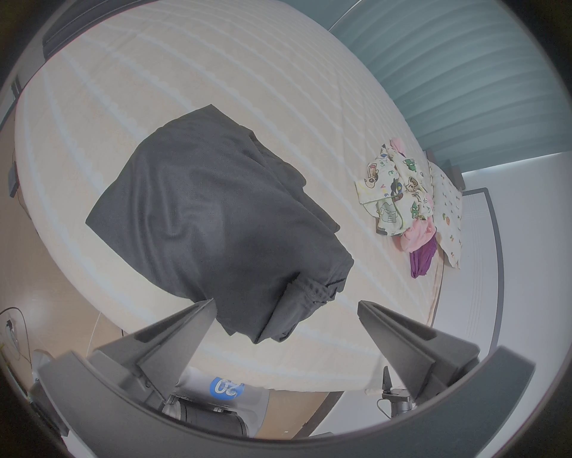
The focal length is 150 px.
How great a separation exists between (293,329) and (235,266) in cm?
12.5

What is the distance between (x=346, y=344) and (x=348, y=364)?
0.220 feet

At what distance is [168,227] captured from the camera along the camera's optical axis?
13.5cm

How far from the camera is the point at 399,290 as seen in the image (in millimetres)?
387

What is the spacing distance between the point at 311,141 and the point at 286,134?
0.180 ft

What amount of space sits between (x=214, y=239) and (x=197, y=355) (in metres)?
0.15

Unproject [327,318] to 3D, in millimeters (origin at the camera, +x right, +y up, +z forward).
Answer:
(74, -156, 241)

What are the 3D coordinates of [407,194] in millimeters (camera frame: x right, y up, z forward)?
(287, 80, 299)

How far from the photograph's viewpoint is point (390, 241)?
1.226 ft

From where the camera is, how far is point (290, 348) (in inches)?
7.92

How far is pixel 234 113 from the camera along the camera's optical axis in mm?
193

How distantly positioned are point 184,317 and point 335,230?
0.748ft

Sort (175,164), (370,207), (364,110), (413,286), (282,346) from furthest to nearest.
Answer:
(413,286)
(364,110)
(370,207)
(282,346)
(175,164)

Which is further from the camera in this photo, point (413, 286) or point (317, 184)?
point (413, 286)

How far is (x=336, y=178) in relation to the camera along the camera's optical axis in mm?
283

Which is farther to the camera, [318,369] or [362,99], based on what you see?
[362,99]

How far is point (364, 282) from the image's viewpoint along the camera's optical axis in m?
0.30

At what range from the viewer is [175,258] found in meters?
0.13

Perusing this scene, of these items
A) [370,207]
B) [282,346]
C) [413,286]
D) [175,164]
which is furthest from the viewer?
[413,286]

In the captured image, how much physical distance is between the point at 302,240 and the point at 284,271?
48 mm

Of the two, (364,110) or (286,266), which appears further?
(364,110)

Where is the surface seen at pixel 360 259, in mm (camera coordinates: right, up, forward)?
(157, -62, 297)

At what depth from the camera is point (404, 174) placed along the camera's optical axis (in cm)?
33.4
